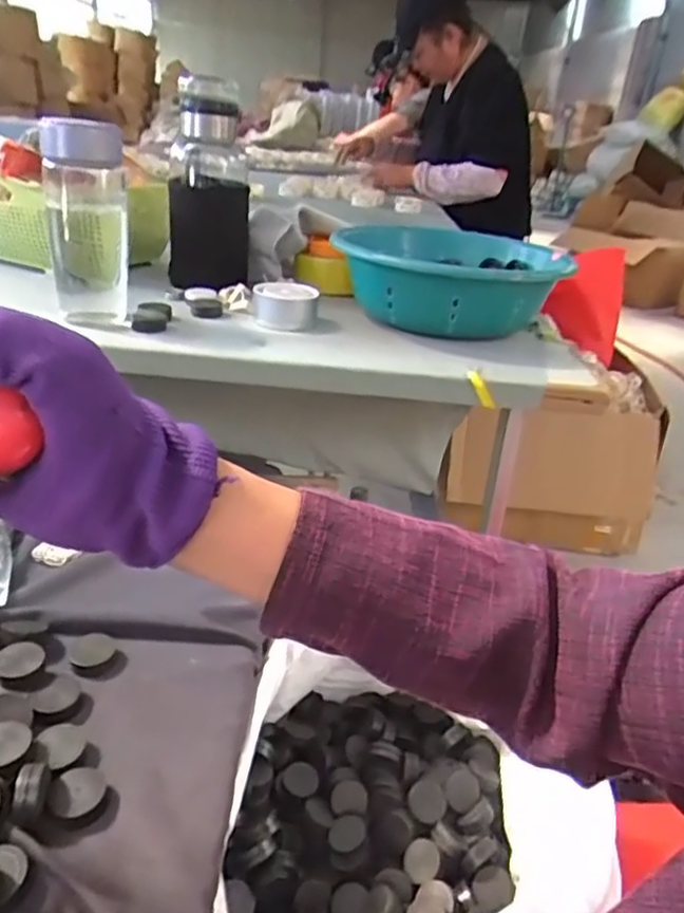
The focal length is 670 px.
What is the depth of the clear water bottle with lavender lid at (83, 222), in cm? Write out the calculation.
Endpoints: (79, 119), (95, 324)
Actual size ≈ 19.4 cm
Apparent size = √((95 - 79)² + (324 - 119)²) = 206 px
Distance from the camera = focal length × actual size / apparent size = 670 × 19.4 / 206 = 63.1 cm
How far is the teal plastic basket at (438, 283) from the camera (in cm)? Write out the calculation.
Endpoints: (331, 234), (573, 274)
Actual size ≈ 27.3 cm
Apparent size = √((573 - 331)² + (274 - 234)²) = 245 px
Distance from the camera = focal length × actual size / apparent size = 670 × 27.3 / 245 = 74.7 cm
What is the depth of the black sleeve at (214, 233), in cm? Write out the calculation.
Endpoints: (208, 178), (208, 288)
Actual size ≈ 13.3 cm
Apparent size = 288 - 178 = 110 px
Distance from the camera = focal length × actual size / apparent size = 670 × 13.3 / 110 = 81.0 cm
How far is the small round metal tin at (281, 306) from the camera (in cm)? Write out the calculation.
Endpoints: (251, 306), (317, 306)
Actual size ≈ 6.9 cm
Apparent size = 317 - 251 = 66 px
Distance from the camera = focal length × actual size / apparent size = 670 × 6.9 / 66 = 70.0 cm
